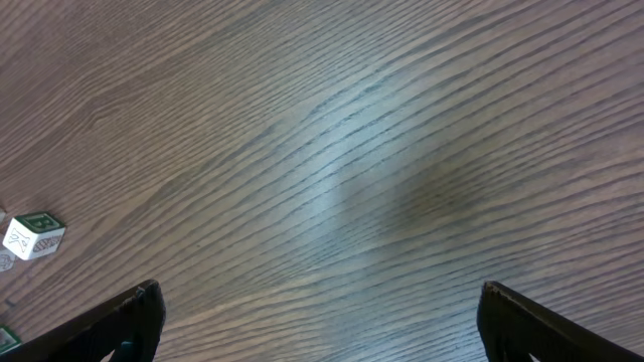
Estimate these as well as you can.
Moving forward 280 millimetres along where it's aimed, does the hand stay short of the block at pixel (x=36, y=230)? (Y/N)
N
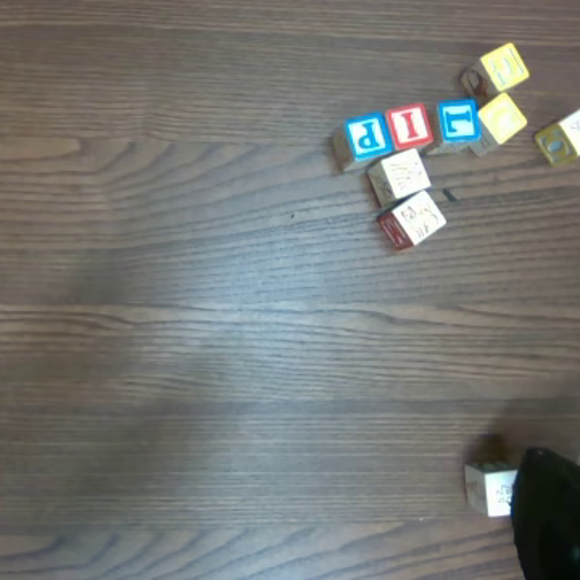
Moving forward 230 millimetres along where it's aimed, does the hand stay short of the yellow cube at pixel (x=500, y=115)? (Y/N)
Y
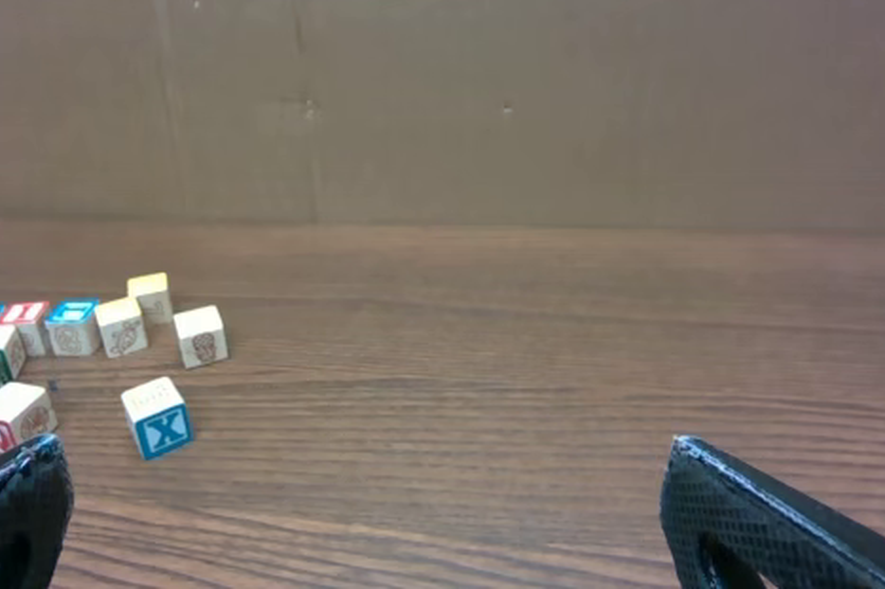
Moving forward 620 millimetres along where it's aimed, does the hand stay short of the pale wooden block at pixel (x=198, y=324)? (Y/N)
N
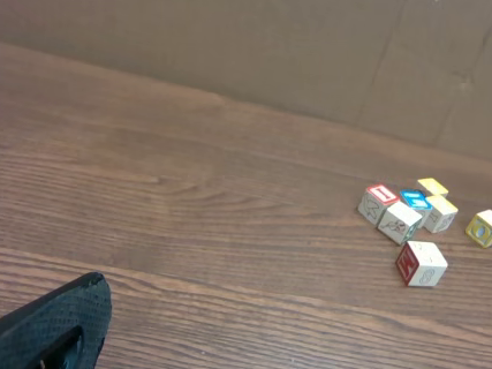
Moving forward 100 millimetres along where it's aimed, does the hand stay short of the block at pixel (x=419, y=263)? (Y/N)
Y
